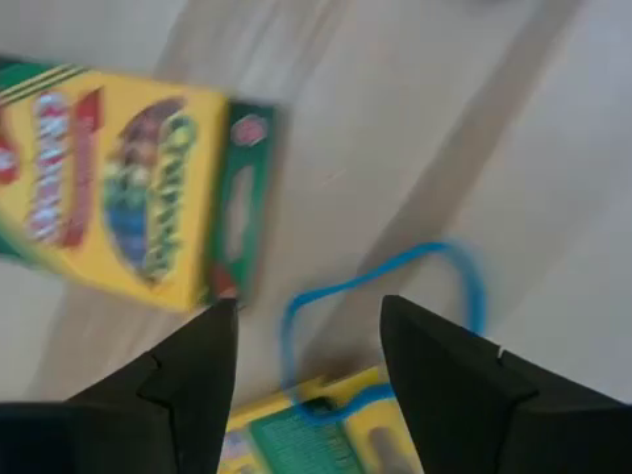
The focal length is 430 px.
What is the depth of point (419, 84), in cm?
12.1
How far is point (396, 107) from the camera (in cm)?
12.3
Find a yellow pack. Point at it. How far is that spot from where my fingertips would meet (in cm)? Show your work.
Where the fingertips would meet: at (314, 315), depth ≈ 11.0 cm
Yellow pack: at (92, 144), depth ≈ 13.8 cm
Ahead = object depth − fingertip depth = 13.8 − 11.0 = 2.8 cm
Right of the fingertips ≈ -7.0 cm
Down from the fingertips ≈ -5.1 cm
Distance = √(ahead² + right² + down²) = √(2.8² + (-7.0)² + (-5.1)²) = 9.1 cm
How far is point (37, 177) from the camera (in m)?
0.145
